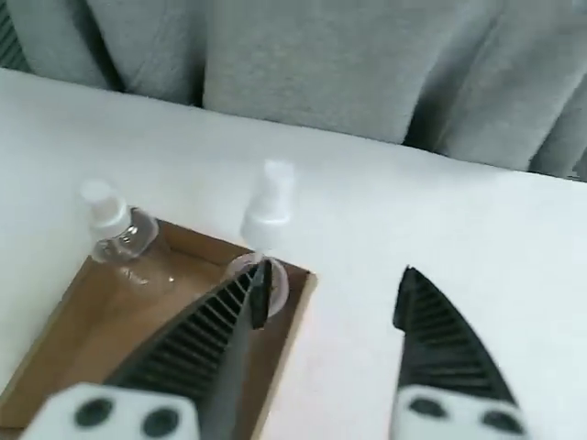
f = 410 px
If I'm looking through this camera, how far away is the box @ <118, 339>? Report lengths in inches. Answer: Estimated at 12.1 in.
Say the depth of point <103, 358>. Report lengths in inches. Answer: Its depth is about 11.9 in.
how about point <97, 165>, is it farther than 20 in from the camera Answer: No.
For my depth test, please say which of point <16, 412> and point <298, 199> is the farther object. Answer: I think point <298, 199>.
What distance is point <304, 400> from the camera at? Report lengths in inches. Answer: I'd say 11.6 in.
How far is point <306, 319> from where the picture was taken? Report lengths in inches. Answer: It's 12.6 in away.
Looking at this photo, what's the depth of point <82, 90>? Report lengths in inches. Answer: Point <82, 90> sits about 15.8 in away.
